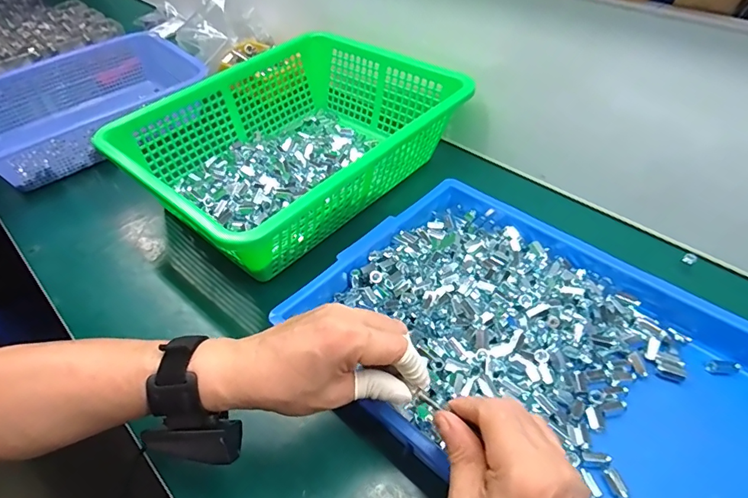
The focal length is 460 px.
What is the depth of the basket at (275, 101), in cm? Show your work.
Edge pixels: (222, 253), (463, 74)
Physical size ≈ 39.7 cm
Size in pixels = √((463 - 222)² + (253 - 74)²) = 300 px
Depth = focal length × physical size / size in pixels = 460 × 39.7 / 300 = 60.9 cm
